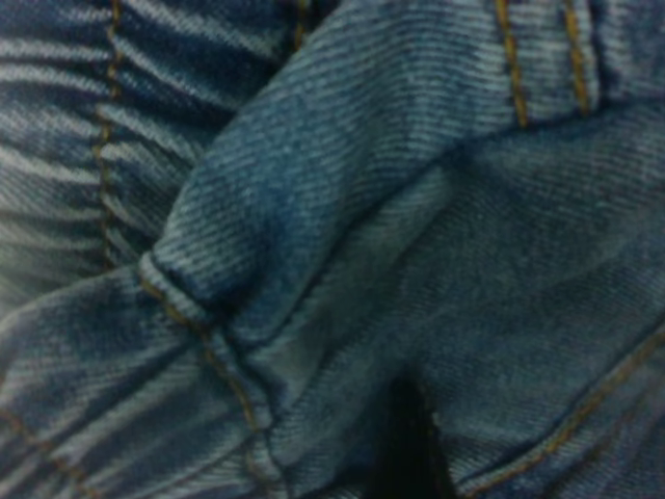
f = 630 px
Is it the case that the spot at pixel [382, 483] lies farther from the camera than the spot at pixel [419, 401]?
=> No.
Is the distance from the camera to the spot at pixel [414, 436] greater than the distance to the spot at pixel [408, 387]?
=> No.
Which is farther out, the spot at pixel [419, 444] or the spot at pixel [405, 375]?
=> The spot at pixel [405, 375].
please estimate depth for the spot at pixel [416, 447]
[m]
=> 0.098 m.
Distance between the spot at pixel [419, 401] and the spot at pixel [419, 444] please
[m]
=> 0.017 m.
